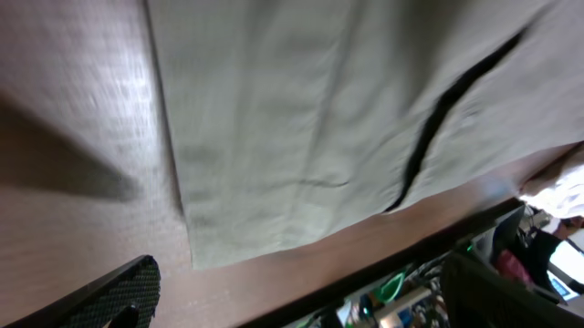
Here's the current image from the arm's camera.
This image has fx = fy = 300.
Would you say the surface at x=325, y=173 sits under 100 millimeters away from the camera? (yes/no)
no
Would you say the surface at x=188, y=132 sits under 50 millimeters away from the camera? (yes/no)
no
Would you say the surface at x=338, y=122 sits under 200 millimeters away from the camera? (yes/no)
yes
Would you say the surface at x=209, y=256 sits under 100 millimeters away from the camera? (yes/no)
no
